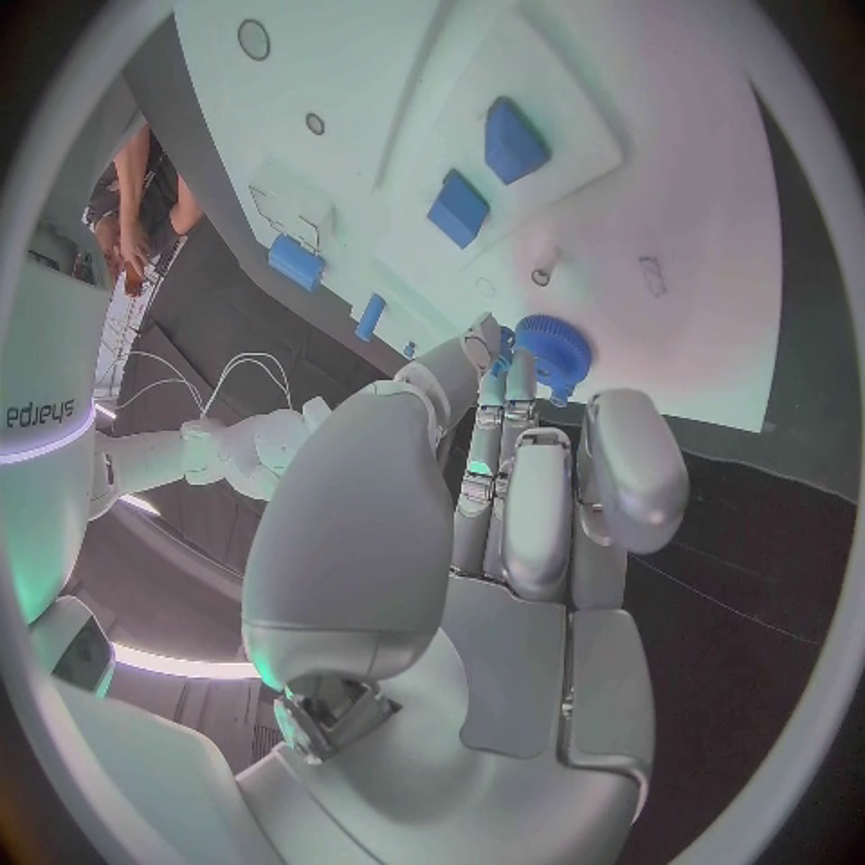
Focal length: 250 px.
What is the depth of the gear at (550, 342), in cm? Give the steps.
Actual size ~ 4.6 cm
Opposite edges: (532, 316), (579, 382)
Size in the image = sqrt((579 - 532)**2 + (382 - 316)**2) = 81 px
Depth = focal length * actual size / size in the image = 250 * 4.6 / 81 = 14.2 cm
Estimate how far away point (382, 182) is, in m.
0.109
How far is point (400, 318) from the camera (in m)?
0.248
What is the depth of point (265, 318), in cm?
105.0
